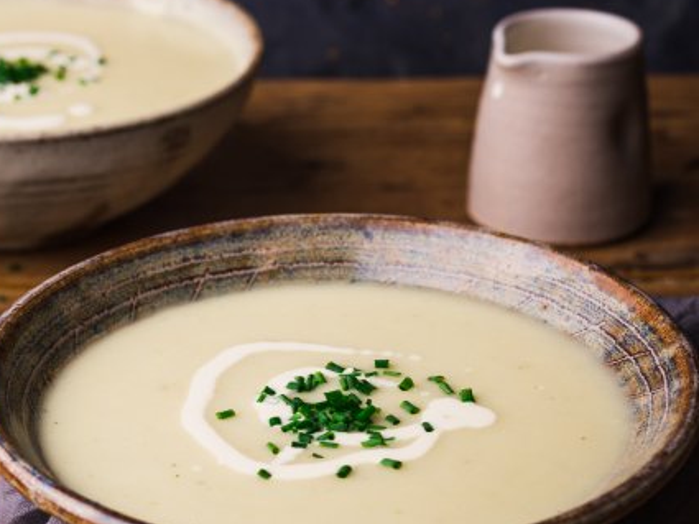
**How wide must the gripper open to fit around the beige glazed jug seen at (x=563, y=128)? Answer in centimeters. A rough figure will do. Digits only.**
6

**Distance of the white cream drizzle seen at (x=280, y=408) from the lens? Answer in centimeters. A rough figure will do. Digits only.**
68

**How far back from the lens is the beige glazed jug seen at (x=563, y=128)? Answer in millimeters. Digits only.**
893

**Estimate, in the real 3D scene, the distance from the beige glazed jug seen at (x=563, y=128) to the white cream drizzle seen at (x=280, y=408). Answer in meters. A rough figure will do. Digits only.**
0.26

